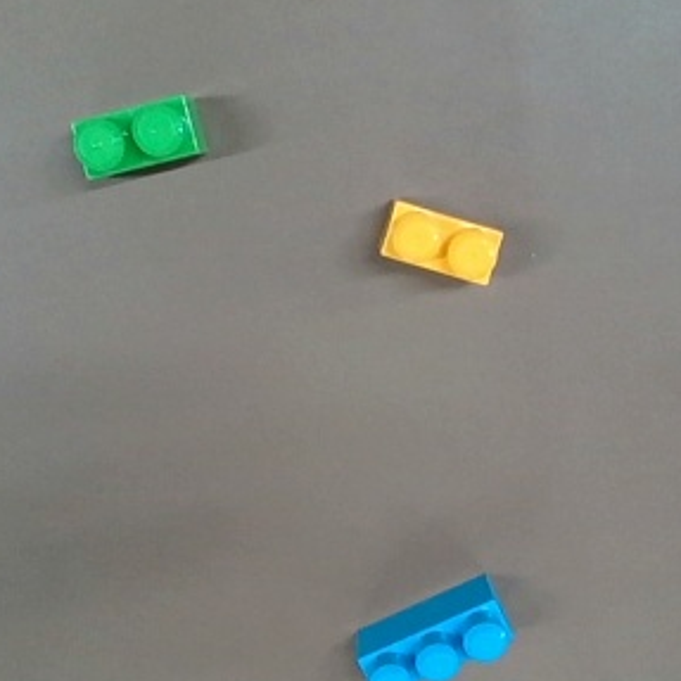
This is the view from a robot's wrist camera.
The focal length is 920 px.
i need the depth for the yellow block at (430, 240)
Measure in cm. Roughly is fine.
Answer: It's 50 cm away.
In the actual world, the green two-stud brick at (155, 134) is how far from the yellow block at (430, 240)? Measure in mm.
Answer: Roughly 154 mm.
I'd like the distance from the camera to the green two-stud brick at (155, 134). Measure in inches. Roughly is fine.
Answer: Maybe 19 in.
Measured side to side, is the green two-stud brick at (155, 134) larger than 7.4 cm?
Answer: nope
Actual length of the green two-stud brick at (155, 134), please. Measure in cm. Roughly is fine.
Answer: Around 7 cm long.
